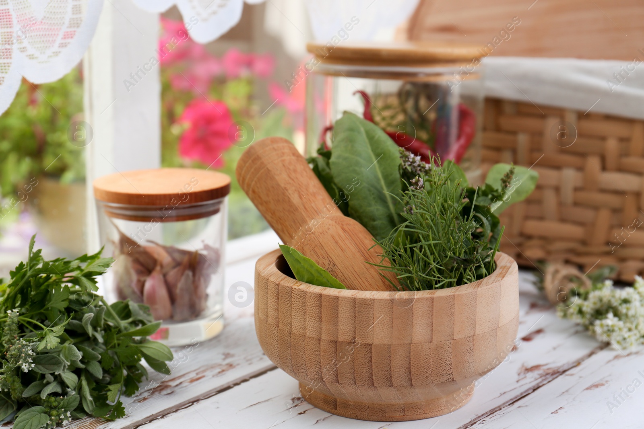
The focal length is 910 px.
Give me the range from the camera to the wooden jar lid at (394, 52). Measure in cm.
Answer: 60.0
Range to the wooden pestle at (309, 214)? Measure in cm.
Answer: 49.5
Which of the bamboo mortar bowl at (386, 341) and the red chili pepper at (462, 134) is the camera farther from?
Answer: red chili pepper
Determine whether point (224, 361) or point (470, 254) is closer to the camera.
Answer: point (470, 254)
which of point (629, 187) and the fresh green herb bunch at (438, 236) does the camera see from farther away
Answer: point (629, 187)
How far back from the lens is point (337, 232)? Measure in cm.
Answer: 48.6
